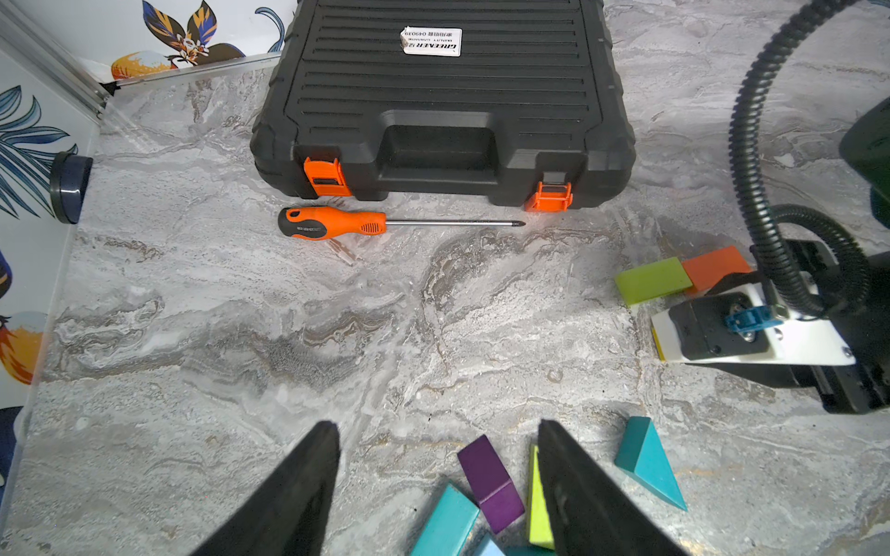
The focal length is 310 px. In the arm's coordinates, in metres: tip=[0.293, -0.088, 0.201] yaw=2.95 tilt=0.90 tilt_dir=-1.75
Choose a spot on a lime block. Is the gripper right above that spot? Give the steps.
Lime block: pixel (537, 511)
Where the gripper would land: (440, 424)
Offset right in the picture ~ 0.074 m
Offset up in the picture ~ -0.056 m
Picture right, in the arm's axes = (cos(yaw), sin(yaw)) = (cos(2.95), sin(2.95)) = (-0.982, 0.190)
Picture up, in the arm's axes = (-sin(yaw), cos(yaw)) = (-0.190, -0.982)
Move = offset right * picture right + offset up * picture up = 0.074 * (-0.982, 0.190) + (-0.056) * (-0.190, -0.982) = (-0.062, 0.069) m
Target = tip + move = (0.293, -0.088) + (-0.062, 0.069) = (0.231, -0.019) m
Length of the move = sqrt((-0.062)**2 + 0.069**2) = 0.093 m
Lined up (within 0.02 m)? 0.093 >= 0.02, so no
